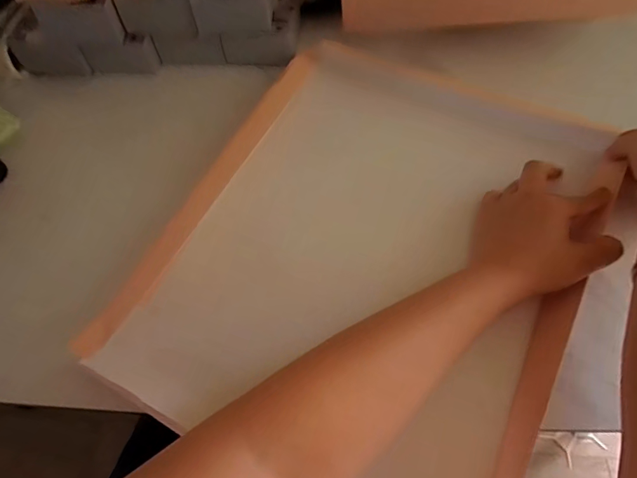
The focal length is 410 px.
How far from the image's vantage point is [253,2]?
0.44m

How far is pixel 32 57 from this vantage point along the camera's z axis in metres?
0.48

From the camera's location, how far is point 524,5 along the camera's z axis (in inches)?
18.16

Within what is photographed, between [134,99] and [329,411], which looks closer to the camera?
[329,411]

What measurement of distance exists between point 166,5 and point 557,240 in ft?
1.49

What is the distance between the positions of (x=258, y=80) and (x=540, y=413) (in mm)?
460

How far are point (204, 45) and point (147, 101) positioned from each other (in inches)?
3.91

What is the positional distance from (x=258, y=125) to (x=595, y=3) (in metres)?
0.40

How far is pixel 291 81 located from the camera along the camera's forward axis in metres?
0.45

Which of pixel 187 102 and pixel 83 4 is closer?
pixel 83 4

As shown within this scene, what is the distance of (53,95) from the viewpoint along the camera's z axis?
47.5 centimetres

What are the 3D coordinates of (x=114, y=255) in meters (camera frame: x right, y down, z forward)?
(-0.231, 0.019, 0.454)

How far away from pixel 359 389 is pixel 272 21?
42.7cm

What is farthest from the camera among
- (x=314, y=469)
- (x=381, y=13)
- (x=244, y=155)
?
(x=381, y=13)

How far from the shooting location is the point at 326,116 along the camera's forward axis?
0.46m

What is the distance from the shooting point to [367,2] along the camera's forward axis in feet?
1.51

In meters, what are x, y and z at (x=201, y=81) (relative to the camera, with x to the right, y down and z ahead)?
(-0.152, -0.203, 0.520)

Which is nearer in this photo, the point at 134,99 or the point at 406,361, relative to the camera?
the point at 406,361

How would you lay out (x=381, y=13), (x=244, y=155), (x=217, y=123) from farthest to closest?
(x=217, y=123), (x=381, y=13), (x=244, y=155)

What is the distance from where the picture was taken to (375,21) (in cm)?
47.4

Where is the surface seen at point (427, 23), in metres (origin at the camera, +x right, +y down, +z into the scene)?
(0.125, -0.249, 0.473)

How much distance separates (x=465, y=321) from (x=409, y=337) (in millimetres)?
55

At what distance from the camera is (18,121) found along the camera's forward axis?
443mm
